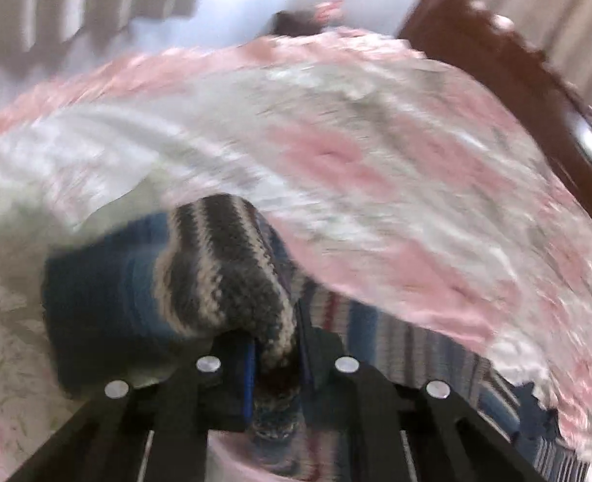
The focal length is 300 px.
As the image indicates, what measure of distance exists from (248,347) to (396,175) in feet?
1.300

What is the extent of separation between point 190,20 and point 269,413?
1.130 meters

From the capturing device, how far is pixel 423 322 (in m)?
0.280

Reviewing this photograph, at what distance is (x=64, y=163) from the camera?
0.615 feet

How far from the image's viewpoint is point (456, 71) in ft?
2.980

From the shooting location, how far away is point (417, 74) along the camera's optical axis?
30.34 inches

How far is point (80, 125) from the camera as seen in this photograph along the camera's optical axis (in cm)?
21.2

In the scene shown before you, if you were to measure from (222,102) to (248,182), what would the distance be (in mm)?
136

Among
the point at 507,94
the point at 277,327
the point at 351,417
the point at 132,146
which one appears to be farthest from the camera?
the point at 507,94

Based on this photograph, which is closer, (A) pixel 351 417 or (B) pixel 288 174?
(A) pixel 351 417

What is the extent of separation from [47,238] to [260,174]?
20.2 cm

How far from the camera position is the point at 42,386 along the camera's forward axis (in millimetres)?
107

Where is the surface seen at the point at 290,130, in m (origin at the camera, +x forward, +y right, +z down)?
(0.364, -0.006, -0.141)

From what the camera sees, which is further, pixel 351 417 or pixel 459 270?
pixel 459 270

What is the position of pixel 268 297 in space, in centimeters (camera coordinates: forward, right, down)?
(10.8, -1.0, 2.1)

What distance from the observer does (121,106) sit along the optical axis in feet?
0.815

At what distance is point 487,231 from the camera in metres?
0.479

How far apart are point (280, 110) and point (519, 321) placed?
51.0 cm

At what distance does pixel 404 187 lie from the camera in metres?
0.414

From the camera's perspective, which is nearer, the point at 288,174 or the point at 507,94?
the point at 288,174

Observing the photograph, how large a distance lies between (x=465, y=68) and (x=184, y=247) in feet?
4.940

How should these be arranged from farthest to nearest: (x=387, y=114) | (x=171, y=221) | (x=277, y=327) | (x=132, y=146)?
(x=387, y=114), (x=132, y=146), (x=171, y=221), (x=277, y=327)

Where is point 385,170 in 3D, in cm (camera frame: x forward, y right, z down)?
(41.6, 13.2, -10.2)
